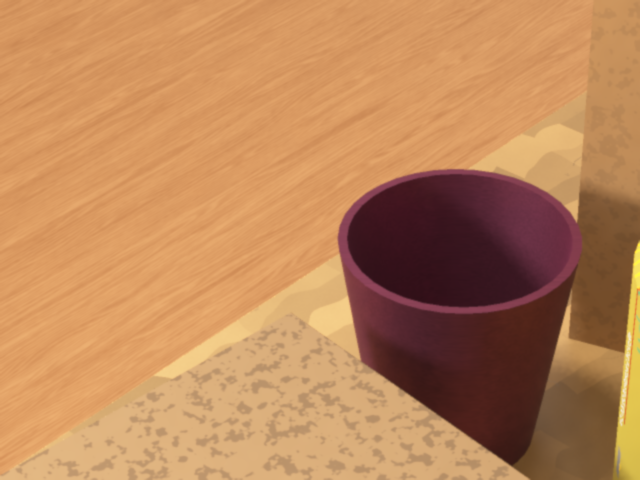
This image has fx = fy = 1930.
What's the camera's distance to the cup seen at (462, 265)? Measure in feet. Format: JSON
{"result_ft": 2.1}
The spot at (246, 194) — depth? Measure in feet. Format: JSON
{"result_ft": 6.6}
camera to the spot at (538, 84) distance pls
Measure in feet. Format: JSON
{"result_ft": 7.1}
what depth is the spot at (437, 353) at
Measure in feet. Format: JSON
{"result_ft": 1.9}
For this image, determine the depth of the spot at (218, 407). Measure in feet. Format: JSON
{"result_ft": 1.8}
